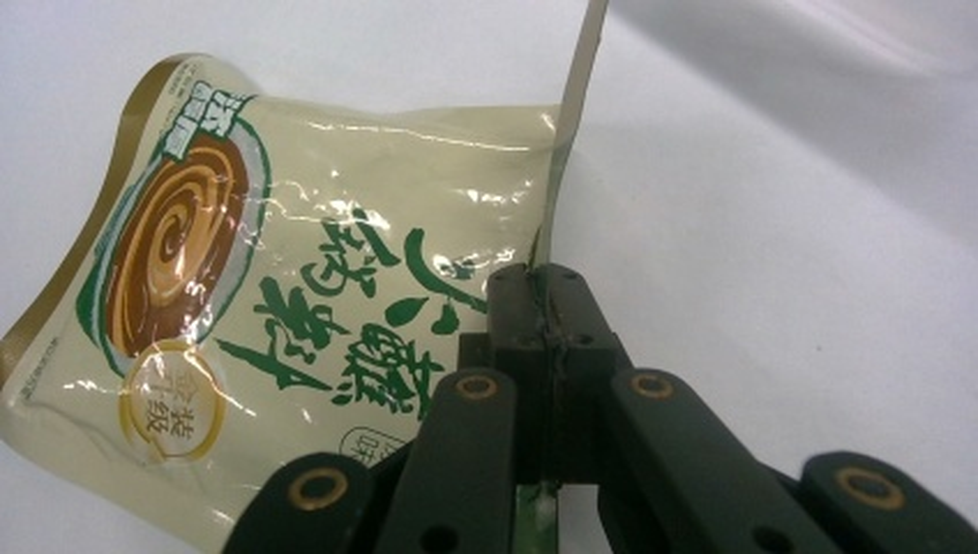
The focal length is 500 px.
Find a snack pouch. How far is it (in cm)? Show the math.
Location: (231, 340)
Endpoints: (152, 520), (365, 113)
Apparent span = sqrt((365 - 152)**2 + (520 - 113)**2) = 459 px
Actual span ~ 11.5 cm
Depth = focal length * actual span / apparent span = 500 * 11.5 / 459 = 12.5 cm
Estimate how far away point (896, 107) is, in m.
0.12
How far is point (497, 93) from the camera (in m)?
0.15
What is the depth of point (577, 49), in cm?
14.6
